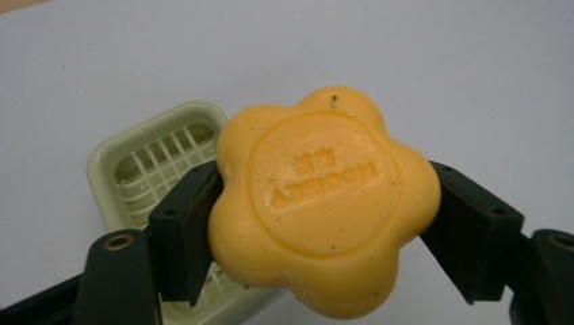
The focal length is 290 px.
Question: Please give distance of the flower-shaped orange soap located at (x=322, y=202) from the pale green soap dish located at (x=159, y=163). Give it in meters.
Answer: 0.148 m

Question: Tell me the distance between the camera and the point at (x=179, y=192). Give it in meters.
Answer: 0.076 m

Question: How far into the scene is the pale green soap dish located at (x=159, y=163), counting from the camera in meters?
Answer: 0.185 m

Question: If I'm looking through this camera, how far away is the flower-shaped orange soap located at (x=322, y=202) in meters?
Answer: 0.067 m

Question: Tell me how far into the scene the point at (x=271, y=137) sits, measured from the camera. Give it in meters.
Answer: 0.073 m

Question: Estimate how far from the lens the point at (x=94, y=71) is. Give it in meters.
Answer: 0.237 m

